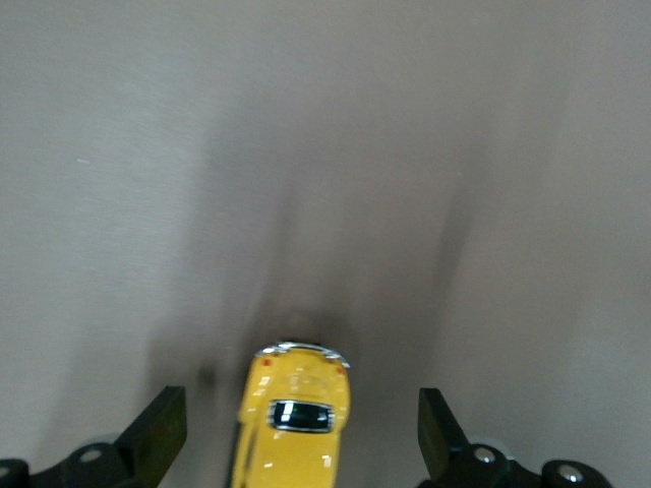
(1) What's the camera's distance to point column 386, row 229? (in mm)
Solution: around 188 millimetres
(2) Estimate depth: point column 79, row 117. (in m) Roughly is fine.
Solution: around 0.16 metres
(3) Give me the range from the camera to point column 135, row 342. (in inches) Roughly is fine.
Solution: around 7 inches
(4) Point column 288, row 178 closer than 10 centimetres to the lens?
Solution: no
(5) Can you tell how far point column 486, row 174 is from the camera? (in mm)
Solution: around 195 millimetres
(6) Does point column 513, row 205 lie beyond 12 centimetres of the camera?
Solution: yes
